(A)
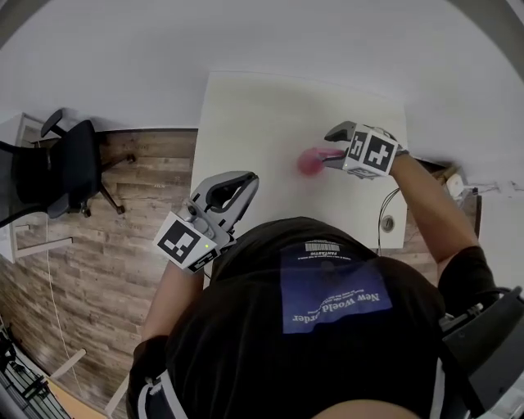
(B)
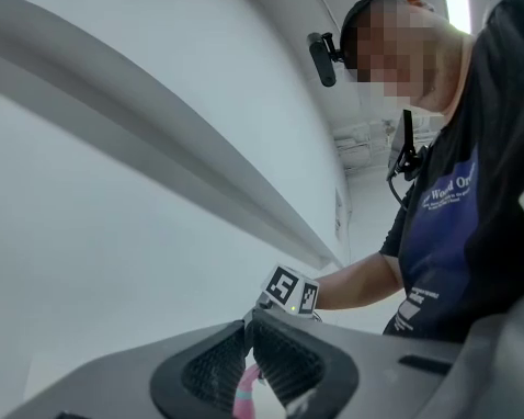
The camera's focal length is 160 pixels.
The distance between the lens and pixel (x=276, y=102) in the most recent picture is 80.6 centimeters.
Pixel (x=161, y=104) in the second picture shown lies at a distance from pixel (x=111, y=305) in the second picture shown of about 55.0 centimeters.
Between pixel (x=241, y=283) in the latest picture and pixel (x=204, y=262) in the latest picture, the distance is 22.9 centimeters.
